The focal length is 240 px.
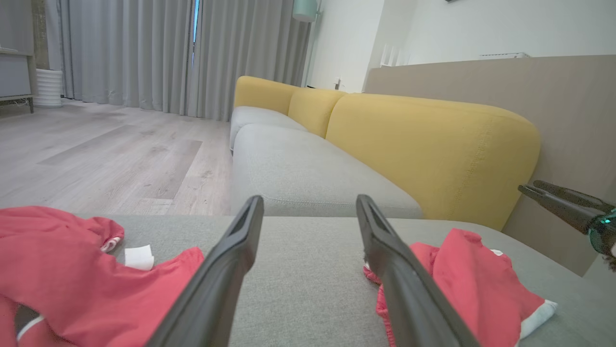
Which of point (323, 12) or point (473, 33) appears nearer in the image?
point (473, 33)

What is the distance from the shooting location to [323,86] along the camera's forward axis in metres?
2.635

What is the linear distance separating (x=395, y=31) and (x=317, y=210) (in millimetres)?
1784

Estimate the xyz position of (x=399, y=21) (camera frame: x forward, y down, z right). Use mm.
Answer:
(1723, -1217, 679)

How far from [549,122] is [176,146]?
2.158 meters

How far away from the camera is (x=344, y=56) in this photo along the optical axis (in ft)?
7.138

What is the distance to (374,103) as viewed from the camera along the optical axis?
47.19 inches

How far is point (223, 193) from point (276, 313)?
1.114 metres

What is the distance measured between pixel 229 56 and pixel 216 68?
0.235 metres

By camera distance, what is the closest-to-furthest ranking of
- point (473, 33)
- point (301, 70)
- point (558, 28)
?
point (558, 28) → point (473, 33) → point (301, 70)

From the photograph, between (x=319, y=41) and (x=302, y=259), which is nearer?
(x=302, y=259)

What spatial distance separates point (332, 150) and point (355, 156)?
0.593 ft

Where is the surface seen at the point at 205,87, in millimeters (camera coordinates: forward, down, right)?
(3143, -1303, -1391)

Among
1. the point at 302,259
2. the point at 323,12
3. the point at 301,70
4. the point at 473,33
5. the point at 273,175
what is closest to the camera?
the point at 302,259

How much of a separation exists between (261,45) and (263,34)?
133 mm

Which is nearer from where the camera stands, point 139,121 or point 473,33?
point 473,33

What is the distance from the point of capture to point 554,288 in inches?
14.35

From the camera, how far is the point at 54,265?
157 mm

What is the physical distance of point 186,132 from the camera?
7.630ft

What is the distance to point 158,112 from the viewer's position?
301.0 cm

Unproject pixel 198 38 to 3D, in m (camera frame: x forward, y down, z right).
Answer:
(2.916, -1.852, -1.384)

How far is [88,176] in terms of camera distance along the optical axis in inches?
44.49

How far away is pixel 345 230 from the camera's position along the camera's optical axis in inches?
15.55
